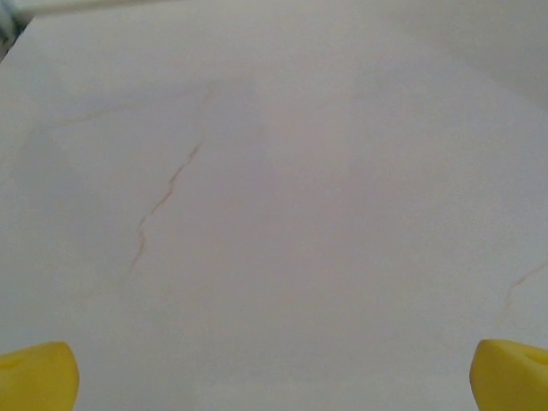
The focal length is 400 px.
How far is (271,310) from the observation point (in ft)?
0.603

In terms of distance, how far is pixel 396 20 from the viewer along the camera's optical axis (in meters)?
0.330

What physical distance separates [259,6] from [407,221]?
27.2 centimetres

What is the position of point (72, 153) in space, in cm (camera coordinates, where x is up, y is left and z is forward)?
(3.6, 14.0, 27.2)

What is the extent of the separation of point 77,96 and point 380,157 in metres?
0.242

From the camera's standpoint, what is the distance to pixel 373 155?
23.9cm

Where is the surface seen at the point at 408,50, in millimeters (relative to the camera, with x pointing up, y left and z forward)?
(116, -101, 302)

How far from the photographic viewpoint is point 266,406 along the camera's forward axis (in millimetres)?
158

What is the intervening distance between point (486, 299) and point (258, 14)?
0.308m

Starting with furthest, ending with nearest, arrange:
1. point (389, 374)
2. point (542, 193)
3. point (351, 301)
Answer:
point (542, 193), point (351, 301), point (389, 374)

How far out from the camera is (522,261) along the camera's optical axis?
18.5cm

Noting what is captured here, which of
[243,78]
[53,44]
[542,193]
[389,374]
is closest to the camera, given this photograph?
[389,374]

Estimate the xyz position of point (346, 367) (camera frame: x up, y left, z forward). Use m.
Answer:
(-0.068, -0.030, 0.164)

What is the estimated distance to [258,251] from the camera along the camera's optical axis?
205mm

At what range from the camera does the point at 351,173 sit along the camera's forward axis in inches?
9.11

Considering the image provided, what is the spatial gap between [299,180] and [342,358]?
0.342 feet

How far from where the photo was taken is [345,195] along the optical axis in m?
0.222

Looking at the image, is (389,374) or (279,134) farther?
(279,134)

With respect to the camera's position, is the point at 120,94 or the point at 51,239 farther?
the point at 120,94

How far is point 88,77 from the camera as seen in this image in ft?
1.091

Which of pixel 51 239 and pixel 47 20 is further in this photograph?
pixel 47 20

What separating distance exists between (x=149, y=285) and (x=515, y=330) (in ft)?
0.553

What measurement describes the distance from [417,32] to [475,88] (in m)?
0.079
